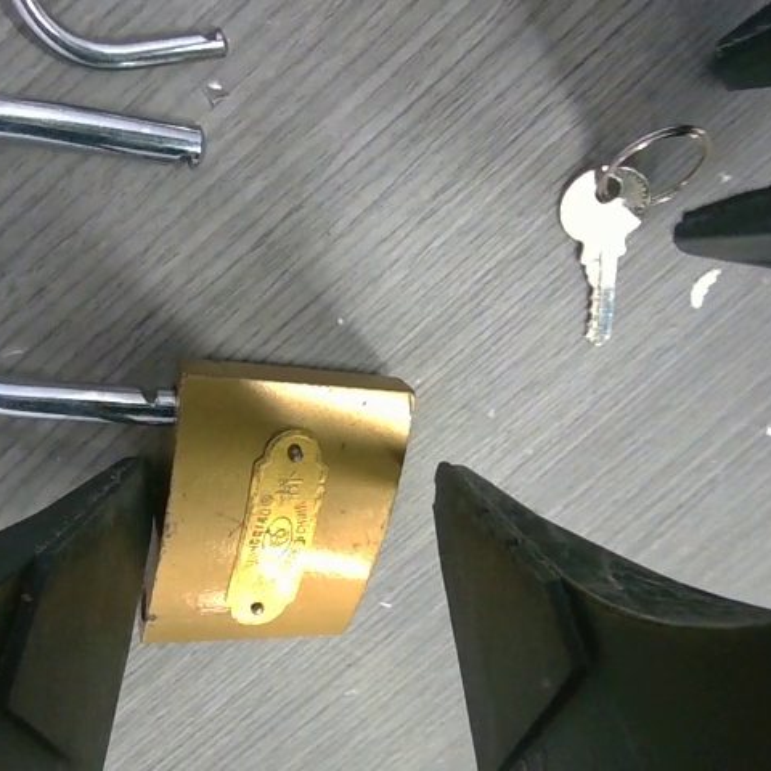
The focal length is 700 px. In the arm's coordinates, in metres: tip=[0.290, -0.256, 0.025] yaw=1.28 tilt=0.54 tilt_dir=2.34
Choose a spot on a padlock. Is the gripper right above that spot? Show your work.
Padlock: pixel (291, 434)
Going straight down, the gripper lands at: (288, 472)
Error right in the picture ≈ -0.002 m
Error up in the picture ≈ 0.015 m
Picture right, in the arm's axes = (cos(yaw), sin(yaw)) = (cos(1.28), sin(1.28)) = (0.287, 0.958)
Picture up, in the arm's axes = (-sin(yaw), cos(yaw)) = (-0.958, 0.287)
Move = error right × picture right + error up × picture up = -0.002 × (0.287, 0.958) + 0.015 × (-0.958, 0.287) = (-0.015, 0.002) m
Goal = tip + move = (0.290, -0.256) + (-0.015, 0.002) = (0.275, -0.254) m
Distance to move = √((-0.015)² + 0.002²) = 0.015 m
Lined up (within 0.02 m)? 0.015 < 0.02, so yes
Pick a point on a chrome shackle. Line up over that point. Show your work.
Chrome shackle: pixel (60, 127)
Going straight down, the gripper lands at: (288, 472)
Error right in the picture ≈ -0.039 m
Error up in the picture ≈ 0.070 m
Picture right, in the arm's axes = (cos(yaw), sin(yaw)) = (cos(1.28), sin(1.28)) = (0.287, 0.958)
Picture up, in the arm's axes = (-sin(yaw), cos(yaw)) = (-0.958, 0.287)
Move = error right × picture right + error up × picture up = -0.039 × (0.287, 0.958) + 0.070 × (-0.958, 0.287) = (-0.078, -0.017) m
Goal = tip + move = (0.290, -0.256) + (-0.078, -0.017) = (0.212, -0.273) m
Distance to move = √((-0.078)² + (-0.017)²) = 0.080 m
Lined up already (within 0.02 m)? 0.080 ≥ 0.02, so no
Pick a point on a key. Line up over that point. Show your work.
Key: pixel (599, 224)
Going straight down, the gripper lands at: (288, 472)
Error right in the picture ≈ 0.076 m
Error up in the picture ≈ 0.048 m
Picture right, in the arm's axes = (cos(yaw), sin(yaw)) = (cos(1.28), sin(1.28)) = (0.287, 0.958)
Picture up, in the arm's axes = (-sin(yaw), cos(yaw)) = (-0.958, 0.287)
Move = error right × picture right + error up × picture up = 0.076 × (0.287, 0.958) + 0.048 × (-0.958, 0.287) = (-0.024, 0.087) m
Goal = tip + move = (0.290, -0.256) + (-0.024, 0.087) = (0.266, -0.169) m
Distance to move = √((-0.024)² + 0.087²) = 0.090 m
Lined up already (within 0.02 m)? 0.090 ≥ 0.02, so no
